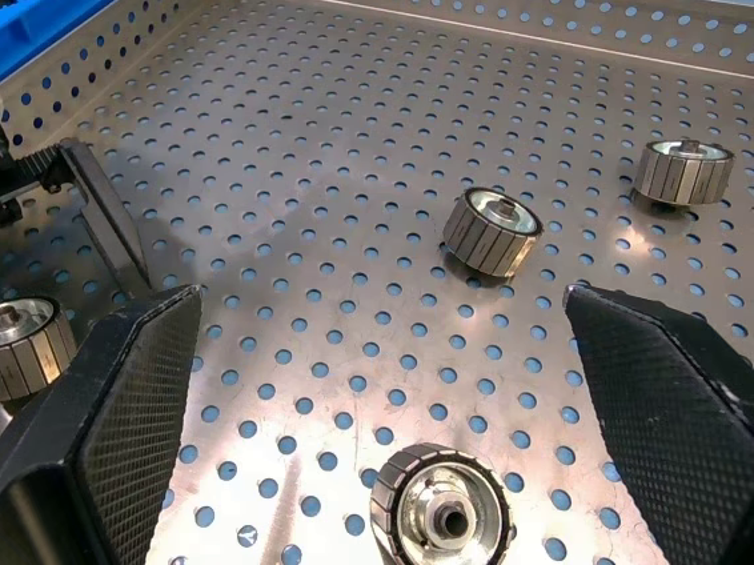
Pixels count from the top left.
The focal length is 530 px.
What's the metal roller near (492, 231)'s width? about 3.6 centimeters
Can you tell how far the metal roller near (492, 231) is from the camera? about 21.3 centimeters
